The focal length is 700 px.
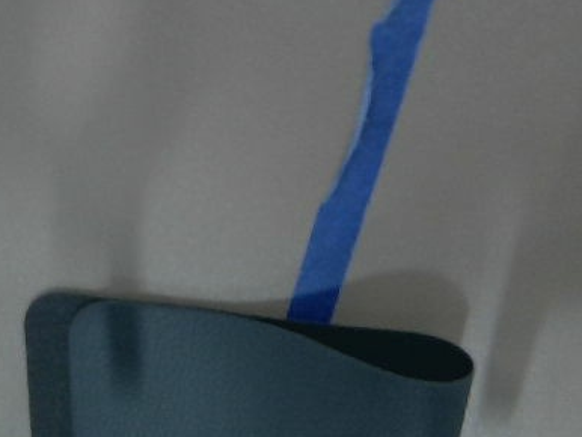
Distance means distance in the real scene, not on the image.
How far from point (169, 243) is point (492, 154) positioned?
0.242 feet

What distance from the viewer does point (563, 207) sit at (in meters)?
0.15

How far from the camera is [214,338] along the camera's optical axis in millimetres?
162

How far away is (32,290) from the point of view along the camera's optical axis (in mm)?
168

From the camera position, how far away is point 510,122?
5.72 inches

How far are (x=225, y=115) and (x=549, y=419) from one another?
107mm

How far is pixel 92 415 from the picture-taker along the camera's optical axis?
0.17 m

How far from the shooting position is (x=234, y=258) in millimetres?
161

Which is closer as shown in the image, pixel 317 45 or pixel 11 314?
pixel 317 45

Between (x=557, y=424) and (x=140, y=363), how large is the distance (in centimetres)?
10.1

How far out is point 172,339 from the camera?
164mm

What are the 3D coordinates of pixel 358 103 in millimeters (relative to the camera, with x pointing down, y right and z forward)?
(-24, 14, 145)

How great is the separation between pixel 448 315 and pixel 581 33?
0.219ft

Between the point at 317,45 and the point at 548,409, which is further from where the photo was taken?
the point at 548,409

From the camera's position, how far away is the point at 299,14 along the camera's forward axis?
139 millimetres

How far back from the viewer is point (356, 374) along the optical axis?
0.16 meters

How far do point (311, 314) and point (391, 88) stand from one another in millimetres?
56

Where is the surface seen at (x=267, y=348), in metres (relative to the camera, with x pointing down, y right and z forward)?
(0.030, -0.005, 0.160)

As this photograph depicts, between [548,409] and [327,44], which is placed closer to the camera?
[327,44]

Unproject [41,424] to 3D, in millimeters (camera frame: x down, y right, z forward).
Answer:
(54, -65, 179)

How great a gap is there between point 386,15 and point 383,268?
5.6 centimetres
